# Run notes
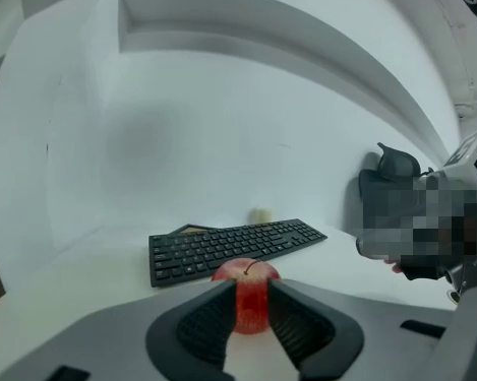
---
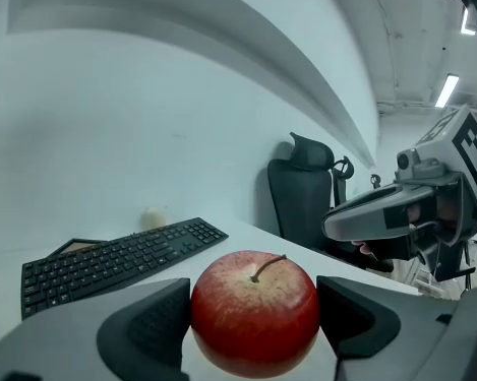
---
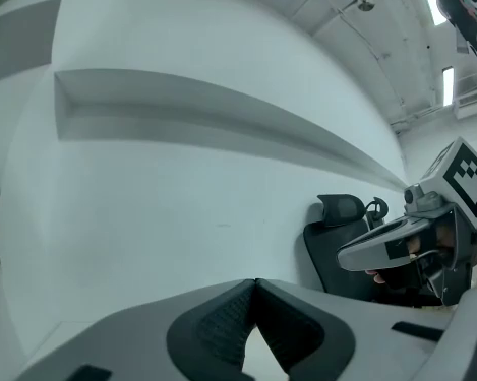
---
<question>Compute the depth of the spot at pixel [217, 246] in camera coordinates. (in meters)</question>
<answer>0.515 metres.</answer>
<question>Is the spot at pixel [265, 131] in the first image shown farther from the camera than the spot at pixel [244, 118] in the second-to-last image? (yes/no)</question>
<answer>No.</answer>
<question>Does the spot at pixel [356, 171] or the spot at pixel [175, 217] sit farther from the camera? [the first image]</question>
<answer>The spot at pixel [356, 171].</answer>
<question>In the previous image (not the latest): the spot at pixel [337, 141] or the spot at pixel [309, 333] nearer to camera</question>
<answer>The spot at pixel [309, 333].</answer>
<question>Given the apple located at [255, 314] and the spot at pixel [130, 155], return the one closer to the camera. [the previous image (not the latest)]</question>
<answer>The apple located at [255, 314].</answer>
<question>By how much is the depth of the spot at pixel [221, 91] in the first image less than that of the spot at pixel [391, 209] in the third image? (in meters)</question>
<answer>1.165 metres.</answer>
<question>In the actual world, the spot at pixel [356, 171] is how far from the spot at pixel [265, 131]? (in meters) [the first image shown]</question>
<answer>0.483 metres.</answer>
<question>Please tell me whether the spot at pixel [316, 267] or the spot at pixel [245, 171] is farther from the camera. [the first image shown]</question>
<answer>The spot at pixel [245, 171].</answer>
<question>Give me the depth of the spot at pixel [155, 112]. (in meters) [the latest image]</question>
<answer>0.526 metres.</answer>
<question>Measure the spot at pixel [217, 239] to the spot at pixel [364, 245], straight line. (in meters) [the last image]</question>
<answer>0.464 metres.</answer>
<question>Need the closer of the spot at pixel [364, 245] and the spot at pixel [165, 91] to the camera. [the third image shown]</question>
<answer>The spot at pixel [364, 245].</answer>
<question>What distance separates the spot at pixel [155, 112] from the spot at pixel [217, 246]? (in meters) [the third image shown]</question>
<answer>0.549 metres.</answer>
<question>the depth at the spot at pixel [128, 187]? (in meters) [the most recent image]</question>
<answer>0.439 metres.</answer>
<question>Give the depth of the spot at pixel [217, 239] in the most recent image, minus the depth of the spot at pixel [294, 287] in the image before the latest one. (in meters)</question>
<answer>0.451 metres.</answer>
